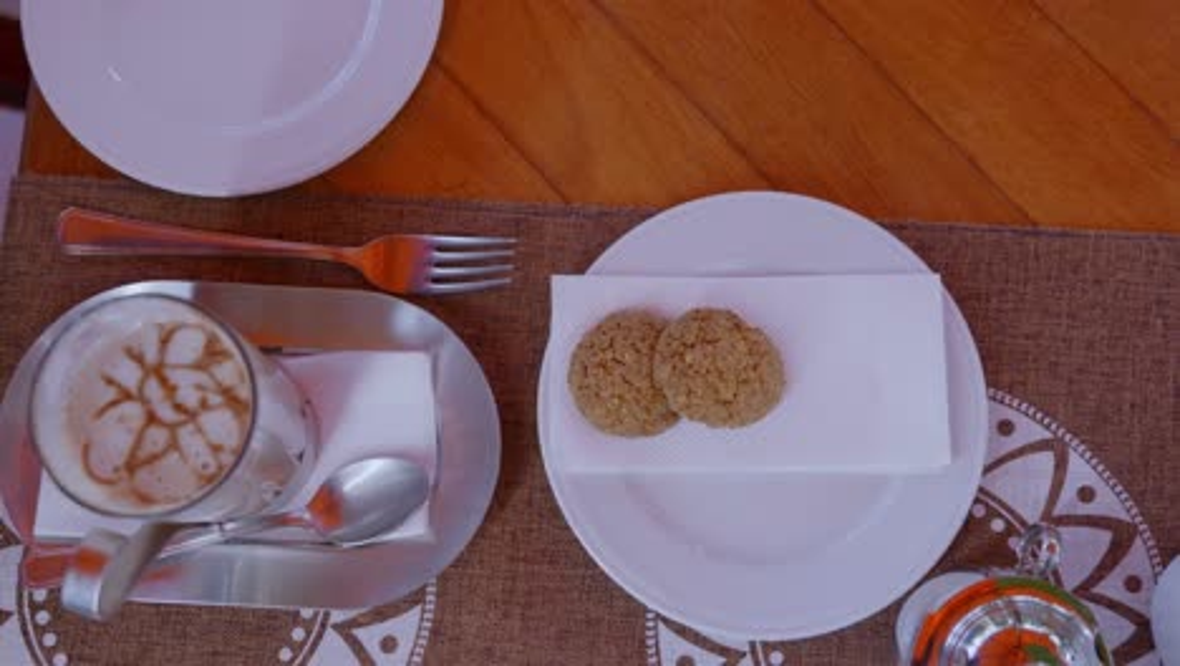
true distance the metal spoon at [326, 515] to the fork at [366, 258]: 110 mm
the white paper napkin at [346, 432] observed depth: 672 mm
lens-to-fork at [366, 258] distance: 695 mm
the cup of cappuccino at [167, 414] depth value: 624 mm
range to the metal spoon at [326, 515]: 667 mm
